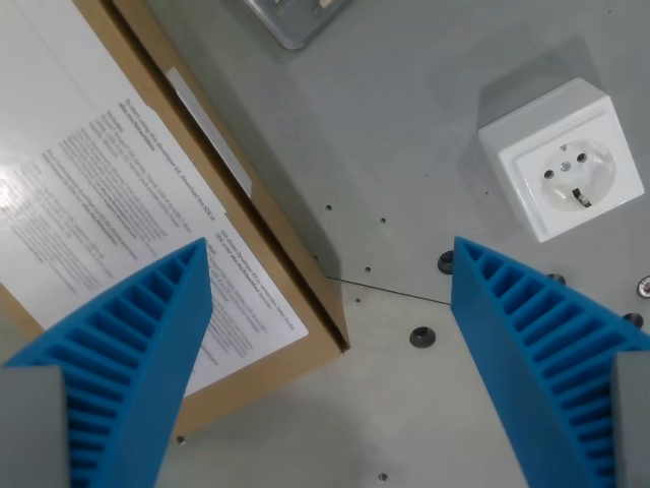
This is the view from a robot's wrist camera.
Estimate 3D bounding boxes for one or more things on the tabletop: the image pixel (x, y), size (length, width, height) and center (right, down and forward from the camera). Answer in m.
white power socket: [564, 160], [0.065, 0.061, 0.051], [0.130, -0.049, 0.350] m

